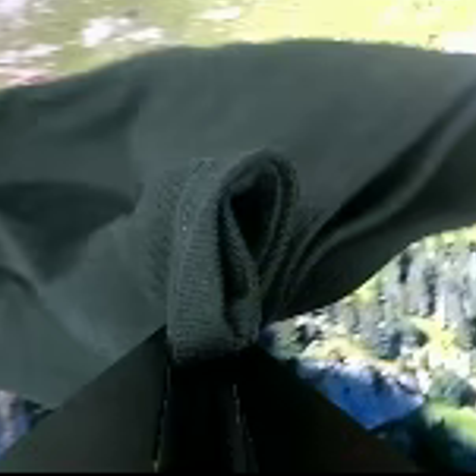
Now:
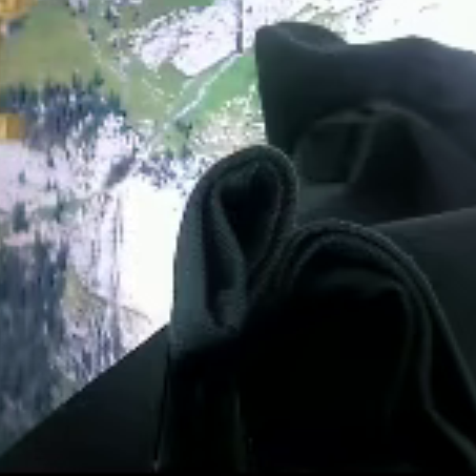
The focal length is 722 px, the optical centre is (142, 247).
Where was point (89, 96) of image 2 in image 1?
out of view
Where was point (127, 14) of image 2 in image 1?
out of view
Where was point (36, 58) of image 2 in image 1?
out of view
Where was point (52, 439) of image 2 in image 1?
on the gripper
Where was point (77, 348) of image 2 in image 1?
out of view
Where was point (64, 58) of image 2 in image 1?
out of view
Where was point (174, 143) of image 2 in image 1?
out of view
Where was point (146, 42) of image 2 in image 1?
out of view
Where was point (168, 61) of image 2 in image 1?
out of view
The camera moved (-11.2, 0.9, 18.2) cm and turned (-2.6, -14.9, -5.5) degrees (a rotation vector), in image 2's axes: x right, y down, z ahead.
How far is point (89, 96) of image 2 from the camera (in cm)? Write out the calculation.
Match in image 1: out of view, so can't triangulate
Estimated depth ≈ 49.3 cm
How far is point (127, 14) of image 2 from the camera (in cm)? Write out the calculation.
Match in image 1: out of view, so can't triangulate
Estimated depth ≈ 46.7 cm
